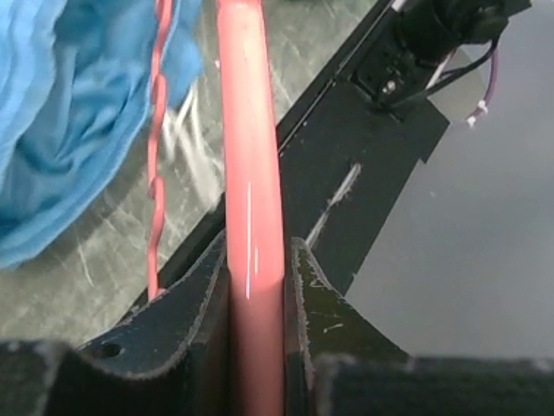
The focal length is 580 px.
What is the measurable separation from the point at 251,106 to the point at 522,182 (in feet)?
1.890

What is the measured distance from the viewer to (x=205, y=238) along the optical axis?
1.495ft

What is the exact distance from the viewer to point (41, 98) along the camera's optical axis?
0.353m

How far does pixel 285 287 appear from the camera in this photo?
11.4cm

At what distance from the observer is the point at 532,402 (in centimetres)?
3.2

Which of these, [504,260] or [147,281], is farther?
[504,260]

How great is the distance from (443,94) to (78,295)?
1.373 ft

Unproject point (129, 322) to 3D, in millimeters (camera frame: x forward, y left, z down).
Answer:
(89, 23, 18)

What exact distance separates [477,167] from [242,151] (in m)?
0.529

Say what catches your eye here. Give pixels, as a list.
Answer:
- hanger (245, 88)

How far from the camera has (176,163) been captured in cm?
46.0

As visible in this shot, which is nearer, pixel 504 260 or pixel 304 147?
pixel 304 147

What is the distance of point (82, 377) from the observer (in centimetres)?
4.1

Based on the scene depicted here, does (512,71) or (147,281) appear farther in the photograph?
(512,71)

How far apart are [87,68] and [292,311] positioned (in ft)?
1.157

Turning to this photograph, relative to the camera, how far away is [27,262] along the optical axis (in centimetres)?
39.5

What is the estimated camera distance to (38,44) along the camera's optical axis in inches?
14.18

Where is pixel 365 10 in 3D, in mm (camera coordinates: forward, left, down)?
(594, -94, -208)
